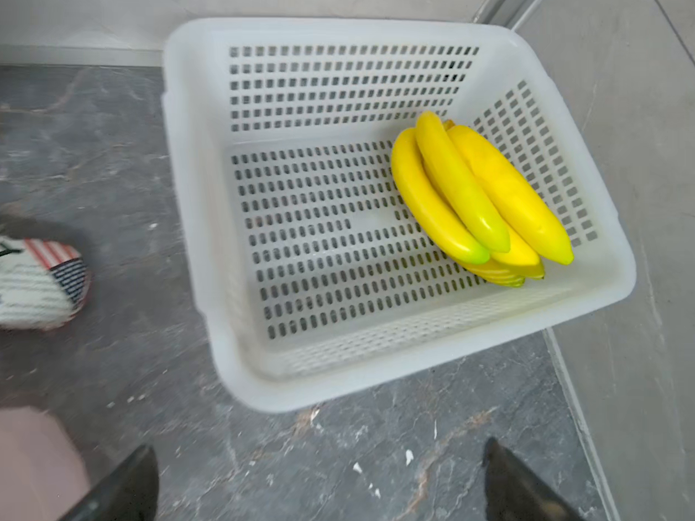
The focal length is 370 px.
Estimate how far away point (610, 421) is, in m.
0.389
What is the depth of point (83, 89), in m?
0.341
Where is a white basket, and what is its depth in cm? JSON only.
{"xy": [208, 263], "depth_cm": 21.9}
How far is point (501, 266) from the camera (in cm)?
35.2
